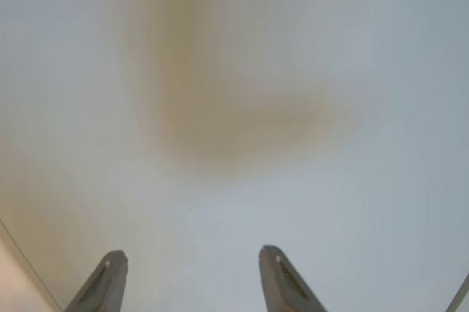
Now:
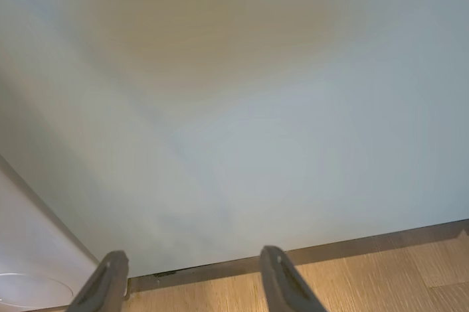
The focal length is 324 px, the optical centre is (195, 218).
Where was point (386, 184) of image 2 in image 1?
out of view
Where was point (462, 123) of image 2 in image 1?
[398, 276]
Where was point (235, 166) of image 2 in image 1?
[224, 295]
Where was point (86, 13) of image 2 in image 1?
[131, 199]
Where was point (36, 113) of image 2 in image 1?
[79, 250]
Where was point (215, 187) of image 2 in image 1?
[207, 308]
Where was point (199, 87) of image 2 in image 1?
[202, 244]
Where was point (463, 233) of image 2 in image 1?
out of view
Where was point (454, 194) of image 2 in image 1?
out of view
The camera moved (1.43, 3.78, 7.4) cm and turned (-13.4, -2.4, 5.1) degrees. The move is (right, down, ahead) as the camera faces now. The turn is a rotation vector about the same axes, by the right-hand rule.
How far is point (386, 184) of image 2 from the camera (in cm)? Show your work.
Match in image 1: out of view, so can't triangulate
Depth ≈ 29.3 cm
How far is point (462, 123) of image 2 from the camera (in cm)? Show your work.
Match in image 1: (398, 276)
Lens distortion: too large to triangulate
Depth ≈ 23.8 cm
